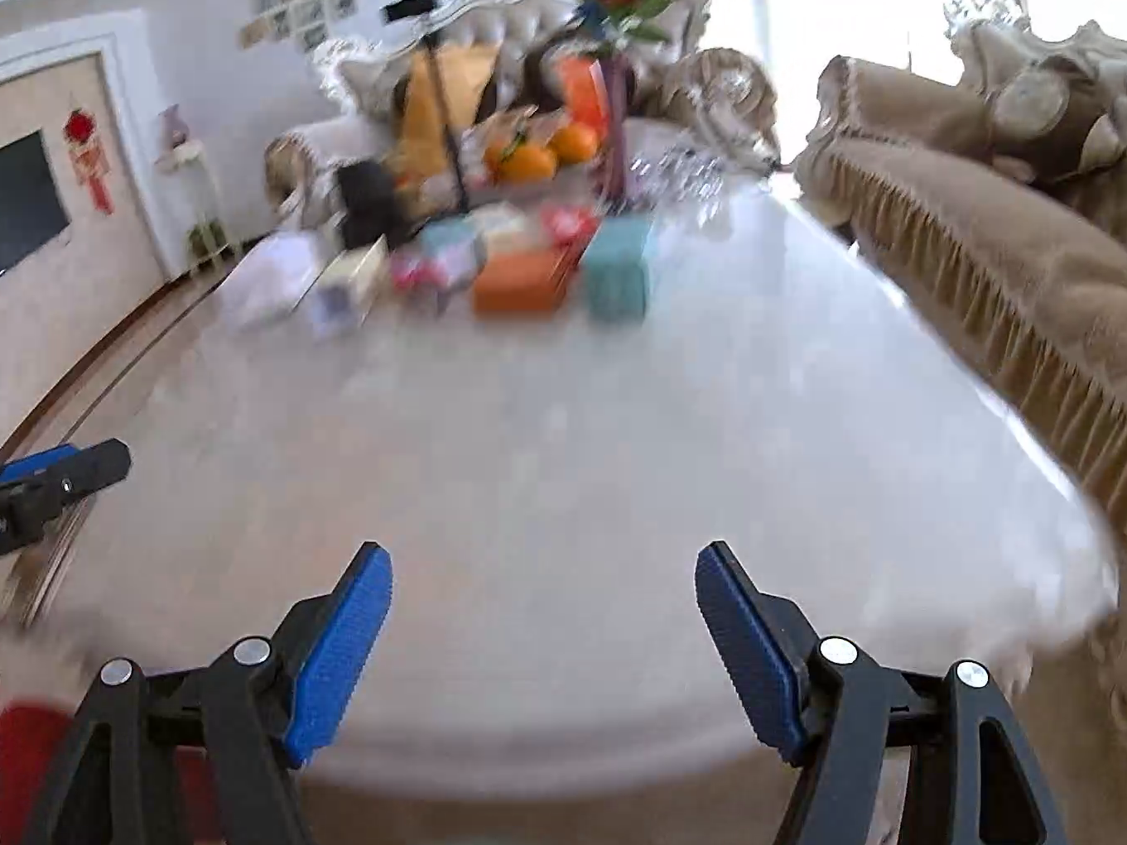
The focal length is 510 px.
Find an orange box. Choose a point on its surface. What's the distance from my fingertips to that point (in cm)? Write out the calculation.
Where the fingertips would meet: at (550, 557), depth: about 12.9 cm
Orange box: at (527, 281), depth: about 37.7 cm
Forward = object depth - fingertip depth = 37.7 - 12.9 = 24.8 cm
Right of the fingertips: about -1.6 cm
Down from the fingertips: about -13.9 cm
Total distance = sqrt(forward^2 + right^2 + down^2) = sqrt(24.8^2 + (-1.6)^2 + (-13.9)^2) = 28.5 cm
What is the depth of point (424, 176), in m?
0.750
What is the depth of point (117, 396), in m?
1.772
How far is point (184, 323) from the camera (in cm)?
231.0
